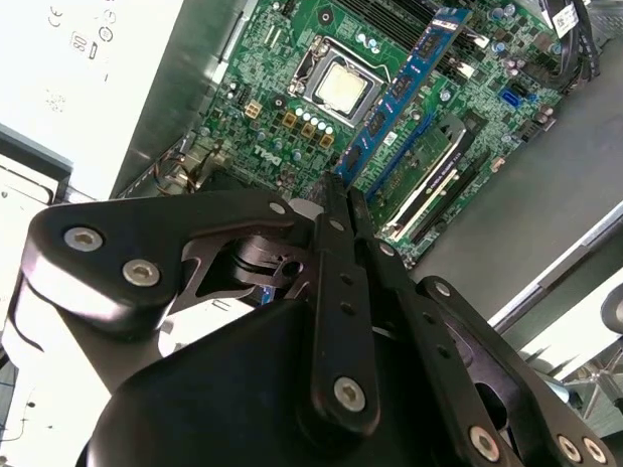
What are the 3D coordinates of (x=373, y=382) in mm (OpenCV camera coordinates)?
(11, 27, 72)

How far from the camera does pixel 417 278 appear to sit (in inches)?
15.35

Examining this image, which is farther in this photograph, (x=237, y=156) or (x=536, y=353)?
(x=536, y=353)

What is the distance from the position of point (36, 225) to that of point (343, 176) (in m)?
0.120

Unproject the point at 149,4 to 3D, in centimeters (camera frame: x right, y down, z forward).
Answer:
(-7.2, -10.2, 17.4)

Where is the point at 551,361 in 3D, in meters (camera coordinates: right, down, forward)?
(0.294, 0.158, 0.490)

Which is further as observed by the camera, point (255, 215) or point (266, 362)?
point (255, 215)

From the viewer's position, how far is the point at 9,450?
192.2 centimetres

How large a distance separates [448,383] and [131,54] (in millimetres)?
192

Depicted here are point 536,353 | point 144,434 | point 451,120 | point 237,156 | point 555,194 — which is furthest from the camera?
point 536,353

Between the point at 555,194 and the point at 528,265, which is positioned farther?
the point at 555,194

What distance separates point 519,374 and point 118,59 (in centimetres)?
20.6

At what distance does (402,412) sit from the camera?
3.00 inches

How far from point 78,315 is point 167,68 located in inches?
6.67

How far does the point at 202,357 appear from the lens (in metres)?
0.068

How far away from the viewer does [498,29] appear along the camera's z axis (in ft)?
0.952

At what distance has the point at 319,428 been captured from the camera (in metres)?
0.062

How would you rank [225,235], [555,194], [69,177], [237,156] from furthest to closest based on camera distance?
[237,156]
[555,194]
[69,177]
[225,235]

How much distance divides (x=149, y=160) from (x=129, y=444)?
0.253 metres

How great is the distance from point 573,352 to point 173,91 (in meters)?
0.522

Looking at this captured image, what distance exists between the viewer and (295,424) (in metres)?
0.065

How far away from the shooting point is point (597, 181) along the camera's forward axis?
23.5 cm

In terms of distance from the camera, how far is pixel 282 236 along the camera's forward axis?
0.121 meters
